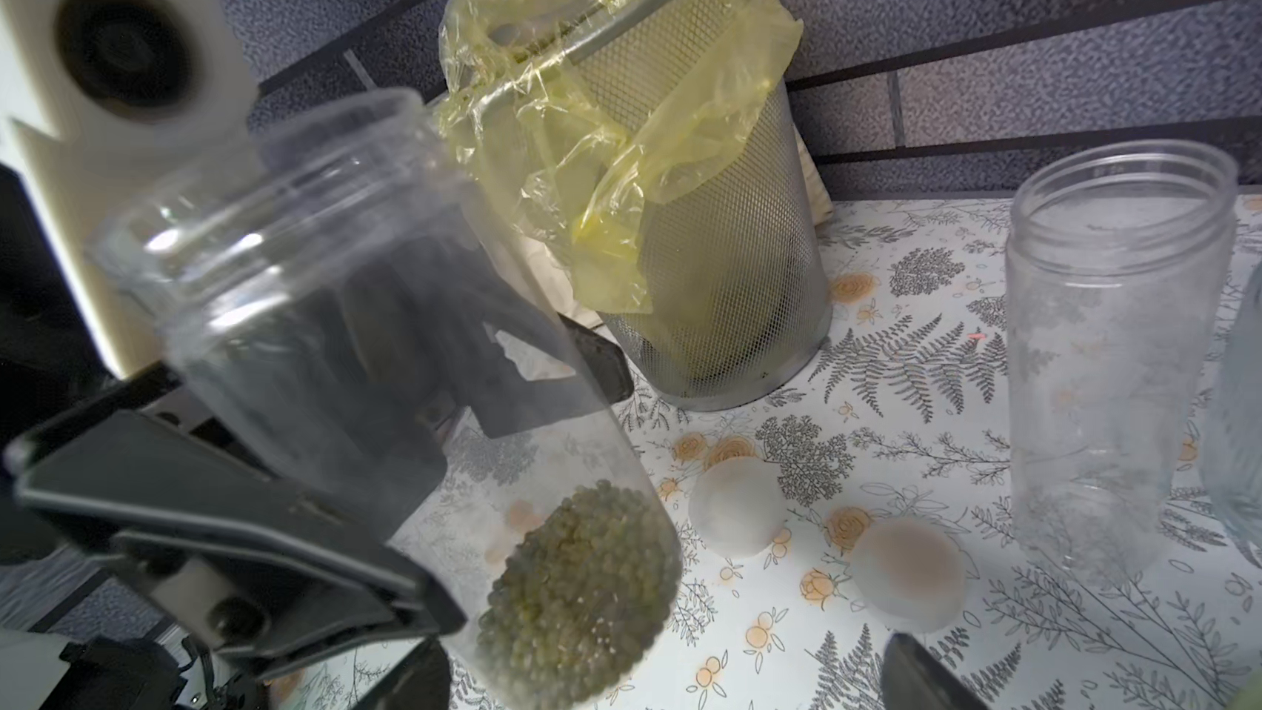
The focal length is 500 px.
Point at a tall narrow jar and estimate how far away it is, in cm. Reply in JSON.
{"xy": [1111, 365], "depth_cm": 16.7}
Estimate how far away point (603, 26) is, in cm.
24.1
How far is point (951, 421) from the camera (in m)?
0.33
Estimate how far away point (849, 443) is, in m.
0.35
